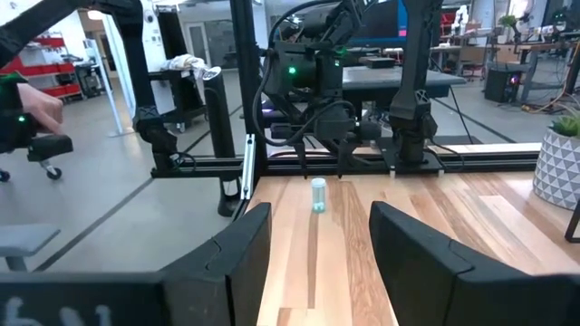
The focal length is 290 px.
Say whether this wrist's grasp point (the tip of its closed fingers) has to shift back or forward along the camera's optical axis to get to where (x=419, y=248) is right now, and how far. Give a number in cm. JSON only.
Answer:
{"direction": "back", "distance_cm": 3.9}

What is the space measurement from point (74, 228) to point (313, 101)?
7.538ft

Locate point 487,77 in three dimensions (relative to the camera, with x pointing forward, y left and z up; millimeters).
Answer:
(4439, -2946, 1332)

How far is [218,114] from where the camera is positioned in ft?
6.08

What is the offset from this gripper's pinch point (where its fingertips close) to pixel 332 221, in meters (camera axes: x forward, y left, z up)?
(0.415, -0.057, -0.083)

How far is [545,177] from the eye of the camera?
529 mm

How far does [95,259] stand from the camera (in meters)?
1.75

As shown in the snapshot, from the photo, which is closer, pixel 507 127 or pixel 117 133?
pixel 507 127

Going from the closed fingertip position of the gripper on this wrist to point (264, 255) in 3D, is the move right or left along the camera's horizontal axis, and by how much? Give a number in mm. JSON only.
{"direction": "left", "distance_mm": 20}

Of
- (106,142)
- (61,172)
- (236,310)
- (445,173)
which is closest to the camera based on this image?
(236,310)

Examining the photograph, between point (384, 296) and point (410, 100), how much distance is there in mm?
409

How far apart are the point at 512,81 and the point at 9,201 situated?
232.69 inches

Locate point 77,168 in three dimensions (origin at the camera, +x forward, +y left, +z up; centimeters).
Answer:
(306.0, 228.5, -4.6)

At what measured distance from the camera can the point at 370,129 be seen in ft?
1.63

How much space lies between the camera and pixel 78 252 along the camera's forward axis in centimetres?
181.0

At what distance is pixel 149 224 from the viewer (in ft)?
6.75

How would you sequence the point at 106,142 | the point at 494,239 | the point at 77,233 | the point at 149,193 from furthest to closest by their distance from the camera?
the point at 106,142 → the point at 149,193 → the point at 77,233 → the point at 494,239

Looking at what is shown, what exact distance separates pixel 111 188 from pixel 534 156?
2.92 meters

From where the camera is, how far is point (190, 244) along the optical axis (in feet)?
5.97

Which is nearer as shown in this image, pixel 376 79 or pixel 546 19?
pixel 376 79

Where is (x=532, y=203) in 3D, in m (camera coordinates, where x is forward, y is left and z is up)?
(0.533, -0.437, -0.071)

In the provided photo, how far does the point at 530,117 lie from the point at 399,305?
4.47 metres

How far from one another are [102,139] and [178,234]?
2.82m

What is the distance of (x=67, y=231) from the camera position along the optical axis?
2032 millimetres

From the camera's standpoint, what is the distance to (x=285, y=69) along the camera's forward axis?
42.7cm

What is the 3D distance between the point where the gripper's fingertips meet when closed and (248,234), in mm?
39

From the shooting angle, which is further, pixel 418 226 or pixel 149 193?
pixel 149 193
